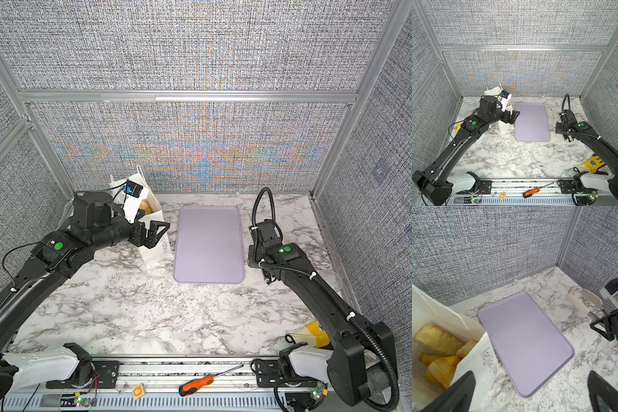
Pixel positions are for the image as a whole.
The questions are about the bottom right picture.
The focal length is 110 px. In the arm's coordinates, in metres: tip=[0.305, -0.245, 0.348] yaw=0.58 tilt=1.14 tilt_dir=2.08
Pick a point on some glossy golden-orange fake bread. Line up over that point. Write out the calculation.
Glossy golden-orange fake bread: at (443, 369)
Where the gripper would land: (512, 400)
Gap right in the image ~ -0.134 m
Gap up in the image ~ 0.033 m
Image right, in the arm's axes = (cos(yaw), sin(yaw)) = (cos(0.58), sin(0.58)) = (0.836, 0.548)
Image up, in the arm's axes = (-sin(yaw), cos(yaw)) = (-0.548, 0.836)
Move = gap right * image right + gap up * image up = -0.134 * (0.836, 0.548) + 0.033 * (-0.548, 0.836) = (-0.130, -0.046) m
Goal = tip + move = (0.305, -0.245) + (-0.130, -0.046) = (0.175, -0.291) m
Distance to move = sqrt((-0.130)**2 + (-0.046)**2) = 0.138 m
Lined up already (within 0.02 m)? 0.138 >= 0.02, so no
